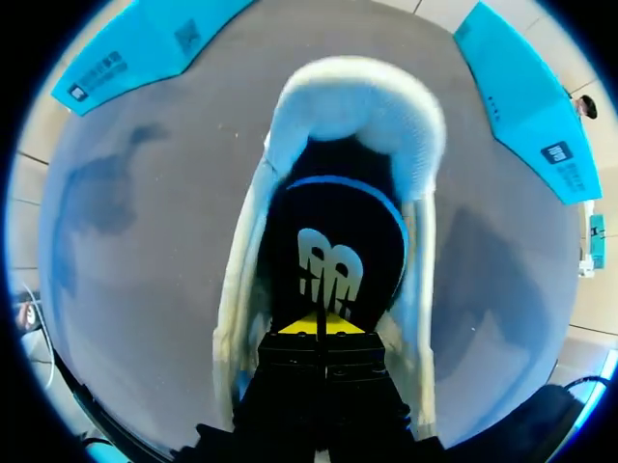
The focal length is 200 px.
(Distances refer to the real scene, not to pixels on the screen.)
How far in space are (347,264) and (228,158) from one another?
0.13 metres

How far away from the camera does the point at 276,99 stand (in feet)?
0.49

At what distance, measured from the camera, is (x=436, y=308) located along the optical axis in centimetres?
15.6

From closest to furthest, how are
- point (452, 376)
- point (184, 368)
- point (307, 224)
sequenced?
point (307, 224)
point (184, 368)
point (452, 376)

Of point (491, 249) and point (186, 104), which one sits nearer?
point (186, 104)

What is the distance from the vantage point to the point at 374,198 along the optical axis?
2.48 inches

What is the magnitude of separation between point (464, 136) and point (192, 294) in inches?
12.45

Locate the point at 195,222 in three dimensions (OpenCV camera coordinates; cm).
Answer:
(-10.2, -1.2, 14.0)

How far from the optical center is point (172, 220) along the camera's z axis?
0.453 ft

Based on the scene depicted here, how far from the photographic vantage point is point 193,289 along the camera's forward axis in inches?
5.43

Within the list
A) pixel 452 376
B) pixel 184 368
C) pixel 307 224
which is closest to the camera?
pixel 307 224

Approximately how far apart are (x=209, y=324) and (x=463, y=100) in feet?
1.24

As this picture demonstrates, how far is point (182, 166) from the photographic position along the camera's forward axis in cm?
14.0

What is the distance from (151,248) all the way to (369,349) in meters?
0.19

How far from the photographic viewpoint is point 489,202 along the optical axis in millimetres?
168

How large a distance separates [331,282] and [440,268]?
0.398 feet

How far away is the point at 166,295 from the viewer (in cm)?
13.5

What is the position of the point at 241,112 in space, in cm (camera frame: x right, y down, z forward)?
(-7.2, -11.2, 14.7)

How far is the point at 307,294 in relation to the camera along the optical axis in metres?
0.10

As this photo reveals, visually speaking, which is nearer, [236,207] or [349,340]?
[349,340]

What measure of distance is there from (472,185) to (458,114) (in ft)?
0.31

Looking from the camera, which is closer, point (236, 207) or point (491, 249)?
point (236, 207)

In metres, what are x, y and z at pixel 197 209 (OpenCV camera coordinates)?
(-0.101, -0.022, 0.141)
